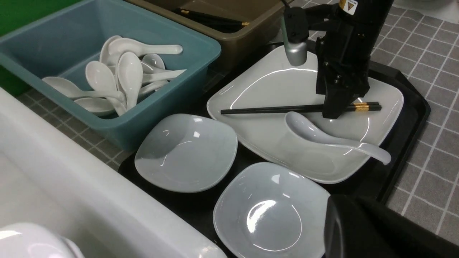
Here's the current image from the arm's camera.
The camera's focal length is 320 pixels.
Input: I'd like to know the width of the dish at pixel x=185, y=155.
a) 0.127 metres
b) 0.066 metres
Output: a
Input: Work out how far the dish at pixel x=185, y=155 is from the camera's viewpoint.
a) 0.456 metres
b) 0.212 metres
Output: a
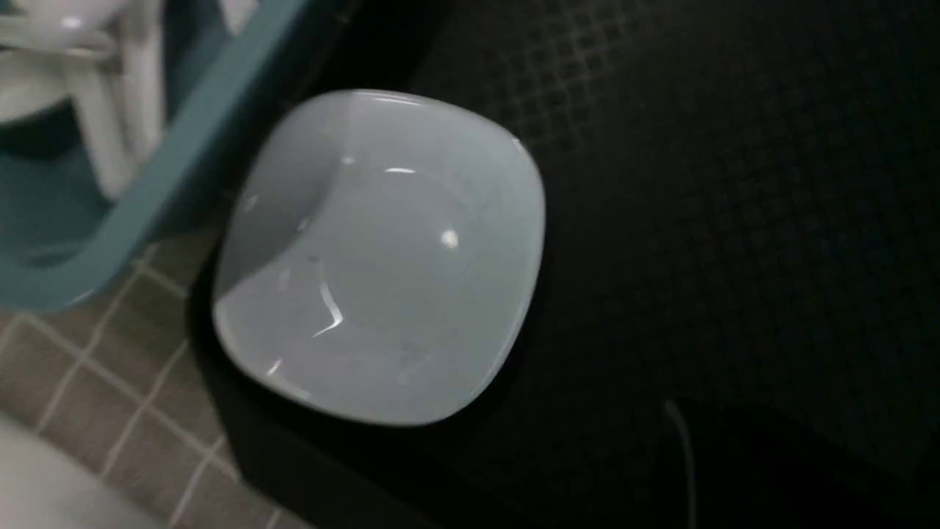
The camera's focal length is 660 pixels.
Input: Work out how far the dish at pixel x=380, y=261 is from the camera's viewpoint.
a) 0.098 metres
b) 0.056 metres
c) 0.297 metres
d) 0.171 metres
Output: c
